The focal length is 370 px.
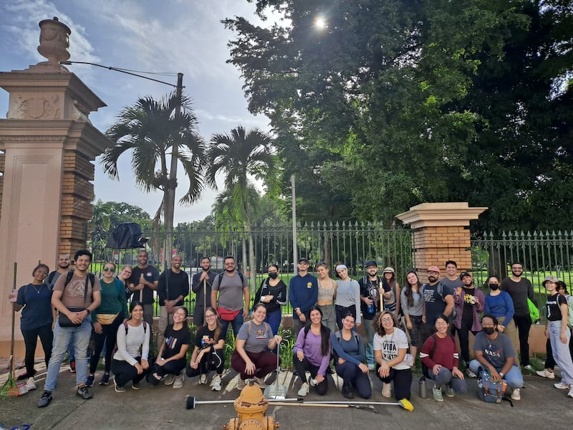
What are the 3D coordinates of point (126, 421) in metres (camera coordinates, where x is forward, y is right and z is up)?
(3.99, -1.74, -2.23)

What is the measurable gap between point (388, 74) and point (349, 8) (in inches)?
93.3

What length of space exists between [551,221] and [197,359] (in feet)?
41.7

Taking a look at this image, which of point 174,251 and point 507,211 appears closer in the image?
point 174,251

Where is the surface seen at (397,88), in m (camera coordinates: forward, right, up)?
(12.02, 3.64, 4.13)

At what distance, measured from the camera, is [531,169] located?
44.6ft

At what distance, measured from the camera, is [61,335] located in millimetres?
4598

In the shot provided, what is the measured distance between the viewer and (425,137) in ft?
42.8

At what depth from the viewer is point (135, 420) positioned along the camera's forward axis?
13.2 feet

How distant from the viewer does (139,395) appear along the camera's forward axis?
4.69 meters

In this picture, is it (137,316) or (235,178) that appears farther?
(235,178)

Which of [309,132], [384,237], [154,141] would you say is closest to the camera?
[384,237]

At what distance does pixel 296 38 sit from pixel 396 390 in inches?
494

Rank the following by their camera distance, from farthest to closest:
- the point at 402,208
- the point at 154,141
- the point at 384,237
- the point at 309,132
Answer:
the point at 309,132
the point at 402,208
the point at 154,141
the point at 384,237

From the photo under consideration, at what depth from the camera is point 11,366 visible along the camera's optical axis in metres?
4.71

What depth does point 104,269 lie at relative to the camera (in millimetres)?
5348

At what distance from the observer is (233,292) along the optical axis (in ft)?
18.8

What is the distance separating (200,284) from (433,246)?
4.40 m

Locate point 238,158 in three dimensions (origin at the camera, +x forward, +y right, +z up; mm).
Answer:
(12531, -1647, 1916)

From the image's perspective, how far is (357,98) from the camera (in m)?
14.2

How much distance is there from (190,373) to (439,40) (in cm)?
1219

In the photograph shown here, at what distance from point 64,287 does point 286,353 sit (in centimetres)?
341

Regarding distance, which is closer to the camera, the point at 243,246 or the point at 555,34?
the point at 243,246
